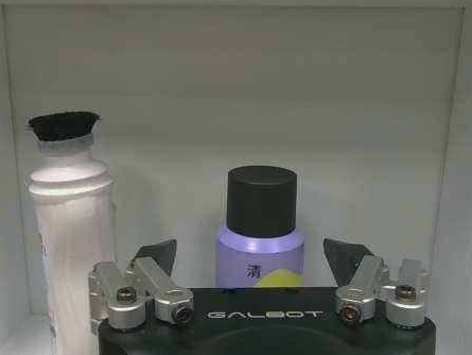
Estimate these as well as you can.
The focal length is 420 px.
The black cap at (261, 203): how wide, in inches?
It measures about 1.2 in.
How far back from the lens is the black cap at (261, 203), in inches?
The depth is 7.4 in.
